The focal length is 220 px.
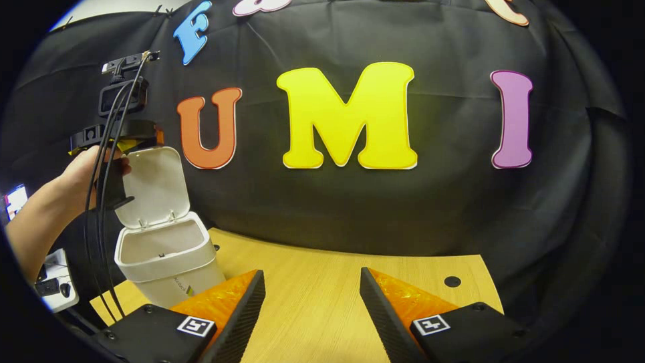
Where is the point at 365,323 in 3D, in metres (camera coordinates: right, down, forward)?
(0.112, 0.396, 0.407)

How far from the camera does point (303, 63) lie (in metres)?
0.508

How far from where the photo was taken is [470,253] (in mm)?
575

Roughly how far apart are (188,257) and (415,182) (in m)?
0.540

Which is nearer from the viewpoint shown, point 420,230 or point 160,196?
point 160,196

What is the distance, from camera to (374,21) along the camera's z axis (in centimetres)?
43.6

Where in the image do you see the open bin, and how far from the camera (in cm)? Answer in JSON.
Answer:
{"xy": [168, 259], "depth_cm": 25.4}

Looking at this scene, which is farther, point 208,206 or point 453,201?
point 208,206

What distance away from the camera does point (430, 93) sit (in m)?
0.434

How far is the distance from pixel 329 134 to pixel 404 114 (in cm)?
19.9

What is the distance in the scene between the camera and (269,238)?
29.00 inches

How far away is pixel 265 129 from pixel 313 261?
0.502 m

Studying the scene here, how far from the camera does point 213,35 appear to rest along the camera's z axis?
52.8cm

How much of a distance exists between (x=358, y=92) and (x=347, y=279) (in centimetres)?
59.4

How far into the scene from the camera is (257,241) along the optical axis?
2.565 ft

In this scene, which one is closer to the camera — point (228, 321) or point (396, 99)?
point (228, 321)

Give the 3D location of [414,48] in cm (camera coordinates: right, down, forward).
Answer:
(24.9, -39.7, 42.3)

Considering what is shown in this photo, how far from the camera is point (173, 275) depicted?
26.4cm

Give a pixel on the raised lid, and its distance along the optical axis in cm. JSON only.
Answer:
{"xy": [155, 186], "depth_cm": 39.3}
